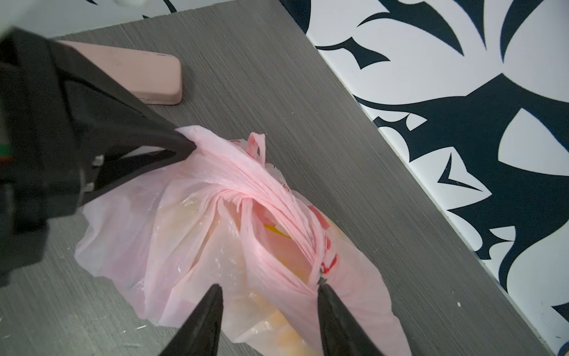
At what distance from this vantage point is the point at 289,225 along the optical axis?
0.12 m

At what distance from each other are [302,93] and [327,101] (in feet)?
0.19

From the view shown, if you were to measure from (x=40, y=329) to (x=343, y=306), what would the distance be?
0.31 metres

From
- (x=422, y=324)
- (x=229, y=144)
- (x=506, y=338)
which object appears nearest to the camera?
(x=229, y=144)

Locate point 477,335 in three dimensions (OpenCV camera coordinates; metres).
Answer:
(0.358, 0.252, 0.346)

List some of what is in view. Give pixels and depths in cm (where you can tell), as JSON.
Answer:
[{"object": "bag", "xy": [190, 246]}, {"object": "knot", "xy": [236, 197], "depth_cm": 14.3}]

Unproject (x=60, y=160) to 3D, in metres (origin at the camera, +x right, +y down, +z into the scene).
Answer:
(-0.068, -0.006, 0.064)

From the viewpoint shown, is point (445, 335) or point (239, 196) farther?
point (445, 335)

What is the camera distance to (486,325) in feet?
1.17

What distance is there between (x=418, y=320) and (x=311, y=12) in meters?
0.62

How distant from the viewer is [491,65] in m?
0.30

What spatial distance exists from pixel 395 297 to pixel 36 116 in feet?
1.41

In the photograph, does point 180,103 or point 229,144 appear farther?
point 180,103

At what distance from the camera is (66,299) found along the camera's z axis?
218 mm

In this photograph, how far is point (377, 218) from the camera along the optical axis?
36.4 centimetres

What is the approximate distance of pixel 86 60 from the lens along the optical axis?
9.4 centimetres

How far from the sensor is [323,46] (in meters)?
0.48

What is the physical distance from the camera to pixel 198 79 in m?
0.35
